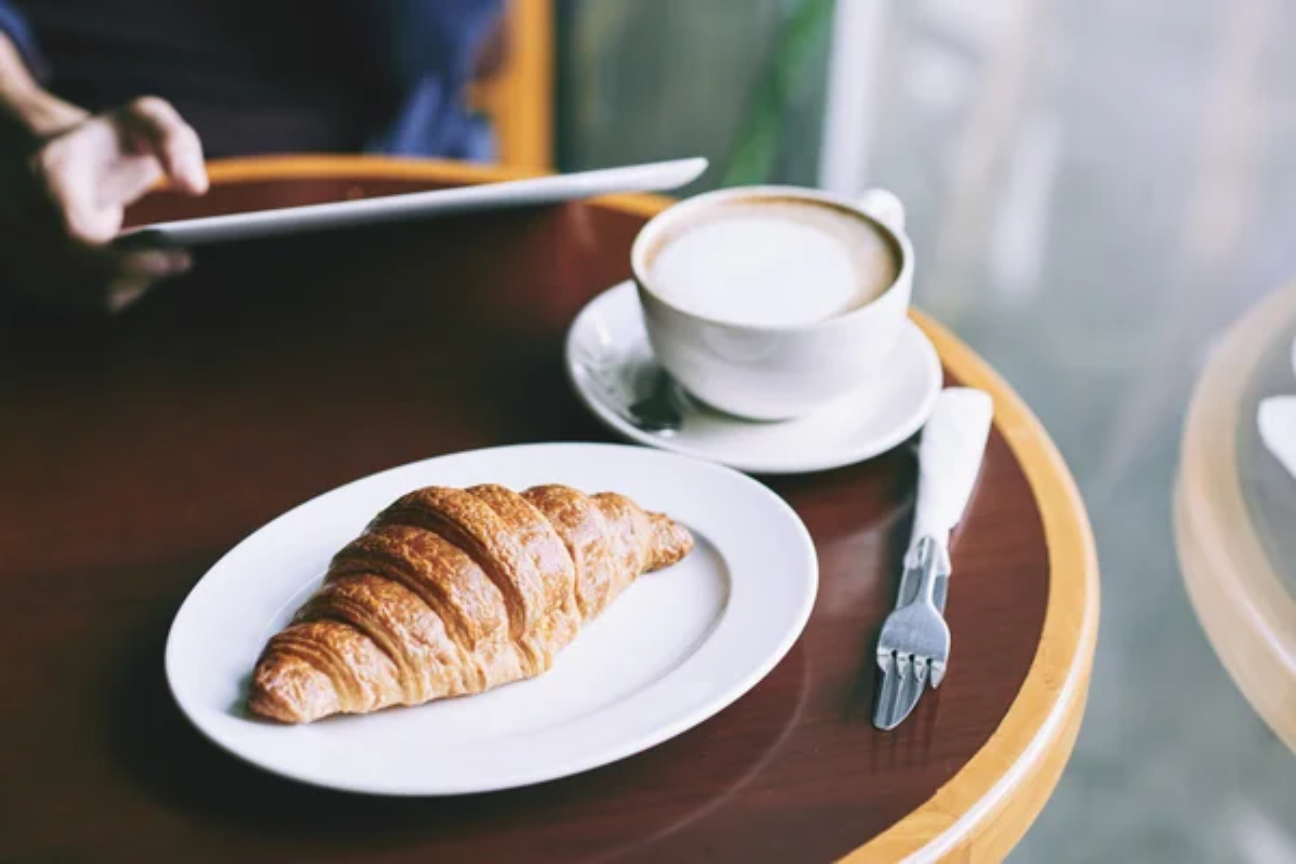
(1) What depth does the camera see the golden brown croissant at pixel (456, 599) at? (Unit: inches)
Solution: The golden brown croissant at pixel (456, 599) has a depth from the camera of 27.2 inches.
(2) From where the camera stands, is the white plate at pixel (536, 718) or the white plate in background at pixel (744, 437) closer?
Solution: Of the white plate at pixel (536, 718) and the white plate in background at pixel (744, 437), the shallower in depth is the white plate.
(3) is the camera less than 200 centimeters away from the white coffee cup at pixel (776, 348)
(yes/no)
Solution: Yes
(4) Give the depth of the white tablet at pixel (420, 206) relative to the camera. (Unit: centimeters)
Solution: The camera sees the white tablet at pixel (420, 206) at a depth of 83.3 centimeters.
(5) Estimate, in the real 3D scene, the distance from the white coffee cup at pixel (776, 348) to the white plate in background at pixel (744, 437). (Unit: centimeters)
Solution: The segment joining the white coffee cup at pixel (776, 348) and the white plate in background at pixel (744, 437) has a length of 5.6 centimeters.
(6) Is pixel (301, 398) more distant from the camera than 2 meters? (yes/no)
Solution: No
